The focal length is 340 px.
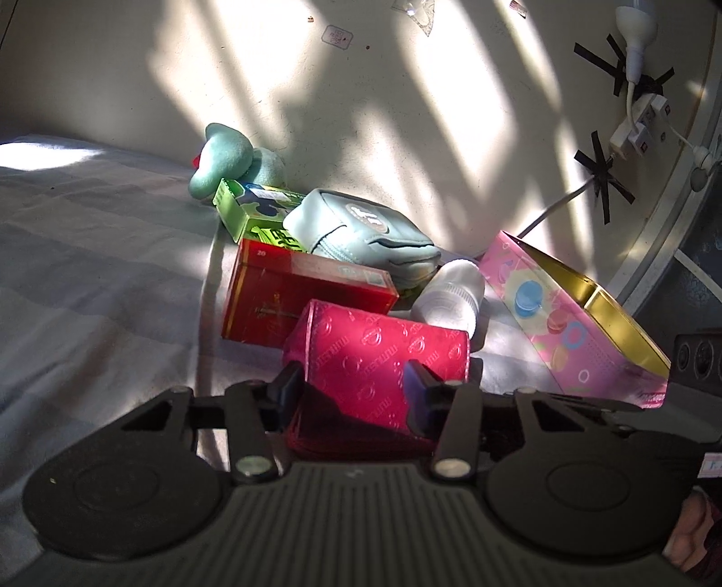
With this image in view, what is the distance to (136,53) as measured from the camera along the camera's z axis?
27.5 cm

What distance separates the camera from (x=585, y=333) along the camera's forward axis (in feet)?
0.91

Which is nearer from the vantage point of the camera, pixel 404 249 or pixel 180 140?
pixel 404 249

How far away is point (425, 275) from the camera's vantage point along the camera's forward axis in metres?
0.28

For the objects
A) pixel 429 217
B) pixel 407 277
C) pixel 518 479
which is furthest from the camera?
pixel 429 217

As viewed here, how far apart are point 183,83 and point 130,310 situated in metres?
0.32

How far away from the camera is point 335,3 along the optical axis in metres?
0.29

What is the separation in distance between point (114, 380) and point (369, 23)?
1.401ft

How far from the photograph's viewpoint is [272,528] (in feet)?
0.15

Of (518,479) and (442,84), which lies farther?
(442,84)

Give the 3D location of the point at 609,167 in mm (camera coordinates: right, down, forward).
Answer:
(479, -229, 457)

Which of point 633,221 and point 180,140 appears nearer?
point 180,140

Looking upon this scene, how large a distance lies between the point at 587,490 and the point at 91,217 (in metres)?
0.32

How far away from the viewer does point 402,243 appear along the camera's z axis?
0.913 feet

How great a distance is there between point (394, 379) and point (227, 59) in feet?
1.29

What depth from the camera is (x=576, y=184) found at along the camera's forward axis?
47.5 centimetres

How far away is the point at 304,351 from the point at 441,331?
0.222 feet

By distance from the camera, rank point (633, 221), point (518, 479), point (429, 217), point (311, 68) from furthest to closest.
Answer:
point (633, 221) → point (429, 217) → point (311, 68) → point (518, 479)

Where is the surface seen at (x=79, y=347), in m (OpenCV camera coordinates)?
(-0.136, 0.028, 0.125)

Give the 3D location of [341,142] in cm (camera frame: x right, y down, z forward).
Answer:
(-1.4, -18.9, 40.2)

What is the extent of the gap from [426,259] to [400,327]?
173 millimetres

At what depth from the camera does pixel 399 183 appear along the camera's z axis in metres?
0.45

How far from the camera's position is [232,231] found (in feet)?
0.87
